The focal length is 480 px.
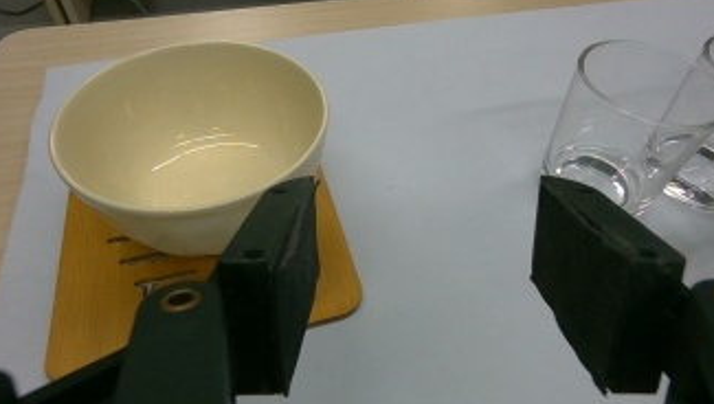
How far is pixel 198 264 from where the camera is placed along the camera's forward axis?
24.6 cm

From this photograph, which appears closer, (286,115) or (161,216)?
(161,216)

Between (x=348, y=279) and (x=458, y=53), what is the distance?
235mm

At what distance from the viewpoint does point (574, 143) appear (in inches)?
9.53

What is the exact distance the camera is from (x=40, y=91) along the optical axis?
371 mm

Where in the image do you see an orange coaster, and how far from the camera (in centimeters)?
[106,279], 24.1 centimeters

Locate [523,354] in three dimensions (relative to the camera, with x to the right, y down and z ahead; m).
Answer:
(0.079, 0.072, 0.223)

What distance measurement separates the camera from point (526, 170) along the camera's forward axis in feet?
0.99

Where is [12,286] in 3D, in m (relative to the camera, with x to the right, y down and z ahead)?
(-0.166, 0.041, 0.243)

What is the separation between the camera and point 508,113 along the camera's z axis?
0.34m

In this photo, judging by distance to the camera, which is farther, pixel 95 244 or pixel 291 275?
pixel 95 244

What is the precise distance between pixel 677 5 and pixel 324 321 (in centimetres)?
49.2

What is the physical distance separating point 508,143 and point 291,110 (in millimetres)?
150

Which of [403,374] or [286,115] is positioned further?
[286,115]

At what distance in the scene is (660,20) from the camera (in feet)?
1.44

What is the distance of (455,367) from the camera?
0.22 meters

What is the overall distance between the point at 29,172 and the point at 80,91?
9.3 centimetres

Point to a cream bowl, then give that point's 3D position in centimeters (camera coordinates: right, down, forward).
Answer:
(187, 141), at (-9.6, -3.5, 27.7)

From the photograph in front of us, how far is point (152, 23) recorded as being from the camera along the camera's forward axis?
0.44 m
